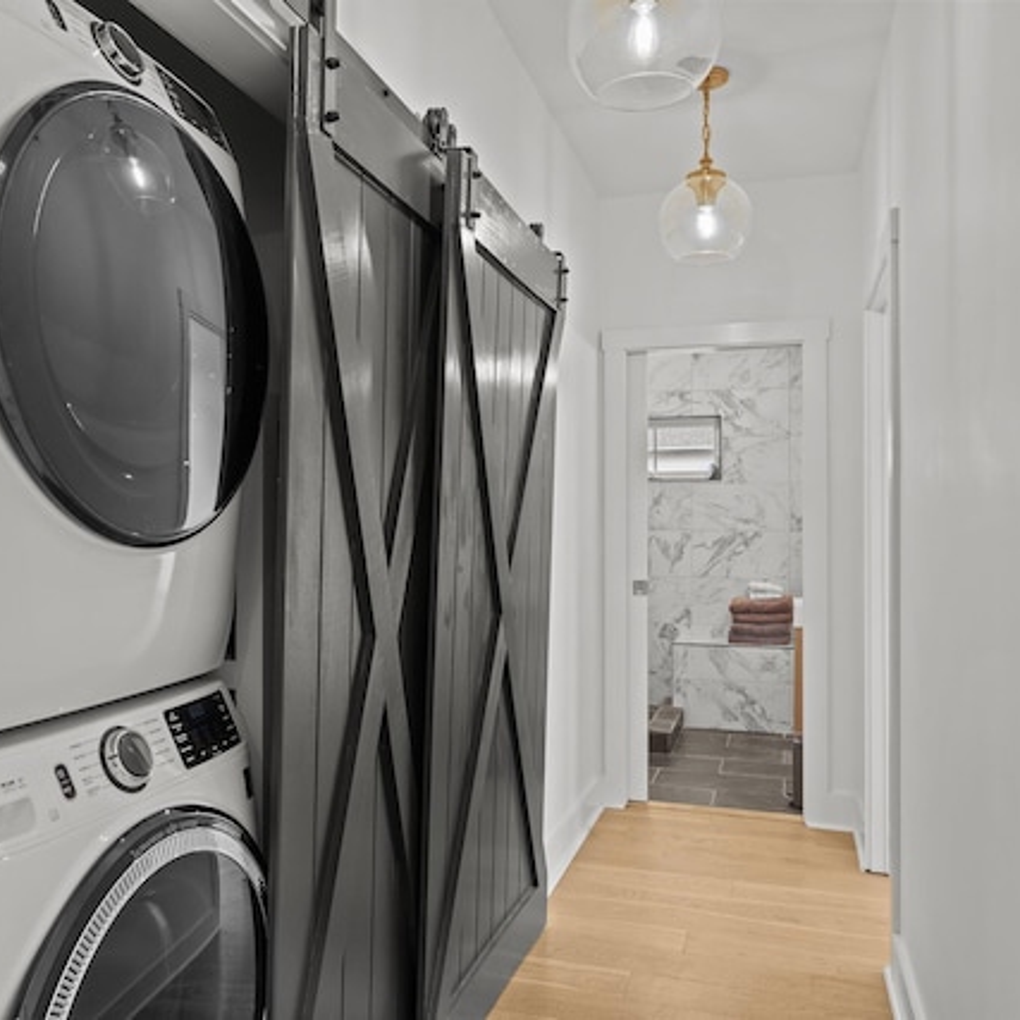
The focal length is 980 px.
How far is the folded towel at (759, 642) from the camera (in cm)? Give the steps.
Opposite edges: (727, 643), (790, 641)
Physical span ≈ 39.4 cm
Span in the image = √((790 − 727)² + (643 − 641)²) = 63 px
Distance = focal length × physical span / span in the image = 980 × 39.4 / 63 = 612.9 cm
